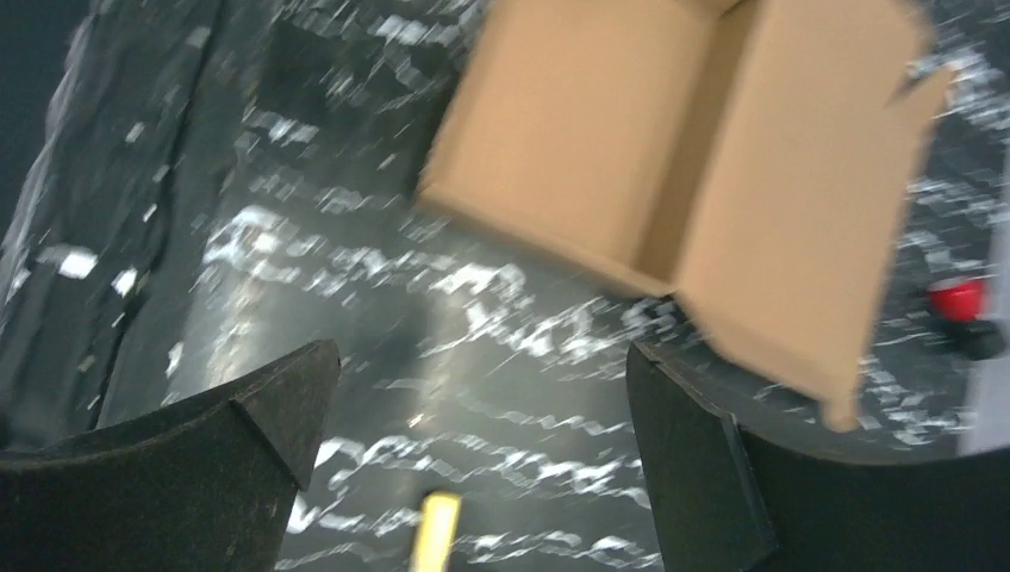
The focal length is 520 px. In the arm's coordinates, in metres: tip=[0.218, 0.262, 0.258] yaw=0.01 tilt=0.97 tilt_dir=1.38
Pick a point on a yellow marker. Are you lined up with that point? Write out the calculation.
Yellow marker: at (440, 507)
Where the gripper would land if lowered vertically: (401, 337)
Offset right in the picture ~ 0.027 m
Offset up in the picture ~ -0.122 m
Picture right, in the arm's axes = (cos(yaw), sin(yaw)) = (cos(0.01), sin(0.01)) = (1.000, 0.010)
Picture up, in the arm's axes = (-sin(yaw), cos(yaw)) = (-0.010, 1.000)
Move = offset right * picture right + offset up * picture up = 0.027 * (1.000, 0.010) + (-0.122) * (-0.010, 1.000) = (0.028, -0.122) m
New position = tip + move = (0.218, 0.262) + (0.028, -0.122) = (0.246, 0.140) m
Distance to move = sqrt(0.028**2 + (-0.122)**2) = 0.125 m
Lined up (within 0.02 m)? 0.125 >= 0.02, so no
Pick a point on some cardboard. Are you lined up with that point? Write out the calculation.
Cardboard: at (681, 140)
Where the gripper would land if lowered vertically: (401, 337)
Offset right in the picture ~ 0.222 m
Offset up in the picture ~ 0.157 m
Picture right, in the arm's axes = (cos(yaw), sin(yaw)) = (cos(0.01), sin(0.01)) = (1.000, 0.010)
Picture up, in the arm's axes = (-sin(yaw), cos(yaw)) = (-0.010, 1.000)
Move = offset right * picture right + offset up * picture up = 0.222 * (1.000, 0.010) + 0.157 * (-0.010, 1.000) = (0.220, 0.159) m
New position = tip + move = (0.218, 0.262) + (0.220, 0.159) = (0.438, 0.421) m
Distance to move = sqrt(0.220**2 + 0.159**2) = 0.271 m
Lined up (within 0.02 m)? 0.271 >= 0.02, so no
